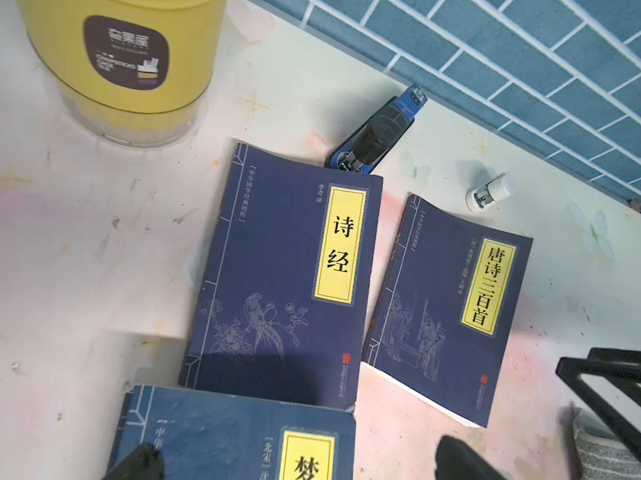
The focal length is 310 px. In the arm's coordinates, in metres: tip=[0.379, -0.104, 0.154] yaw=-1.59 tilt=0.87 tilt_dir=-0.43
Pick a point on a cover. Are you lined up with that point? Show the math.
Cover: at (257, 459)
Going straight down, the gripper lands at: (227, 412)
Gap right in the image ~ 0.017 m
Gap up in the image ~ -0.023 m
Image right, in the arm's axes = (cos(yaw), sin(yaw)) = (cos(-1.59), sin(-1.59)) = (-0.019, -1.000)
Image up, in the arm's axes = (-sin(yaw), cos(yaw)) = (1.000, -0.019)
Move = gap right * image right + gap up * image up = 0.017 * (-0.019, -1.000) + (-0.023) * (1.000, -0.019) = (-0.023, -0.017) m
Target = tip + move = (0.379, -0.104) + (-0.023, -0.017) = (0.356, -0.121) m
Length of the move = sqrt((-0.023)**2 + (-0.017)**2) = 0.029 m
Lined up (within 0.02 m)? 0.029 >= 0.02, so no
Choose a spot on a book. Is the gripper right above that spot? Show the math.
Book: at (444, 312)
Going straight down, the gripper lands at: (227, 412)
Gap right in the image ~ 0.213 m
Gap up in the image ~ 0.071 m
Image right, in the arm's axes = (cos(yaw), sin(yaw)) = (cos(-1.59), sin(-1.59)) = (-0.019, -1.000)
Image up, in the arm's axes = (-sin(yaw), cos(yaw)) = (1.000, -0.019)
Move = gap right * image right + gap up * image up = 0.213 * (-0.019, -1.000) + 0.071 * (1.000, -0.019) = (0.067, -0.214) m
Target = tip + move = (0.379, -0.104) + (0.067, -0.214) = (0.446, -0.318) m
Length of the move = sqrt(0.067**2 + (-0.214)**2) = 0.224 m
Lined up (within 0.02 m)? 0.224 >= 0.02, so no
